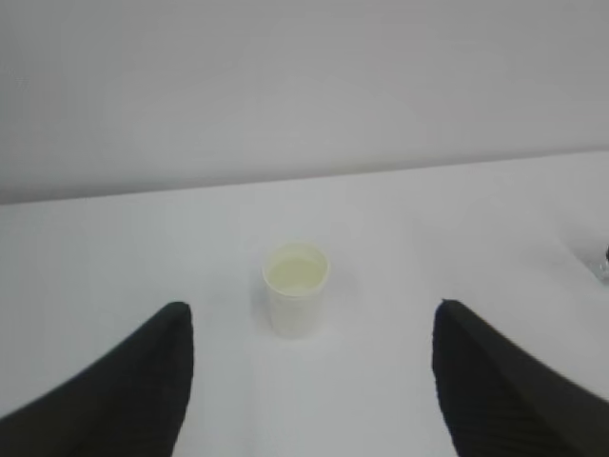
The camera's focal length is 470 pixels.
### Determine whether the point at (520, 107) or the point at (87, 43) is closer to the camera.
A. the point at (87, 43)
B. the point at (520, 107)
A

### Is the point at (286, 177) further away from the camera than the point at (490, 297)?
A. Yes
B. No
A

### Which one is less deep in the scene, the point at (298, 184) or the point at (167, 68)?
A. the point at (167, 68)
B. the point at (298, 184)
A

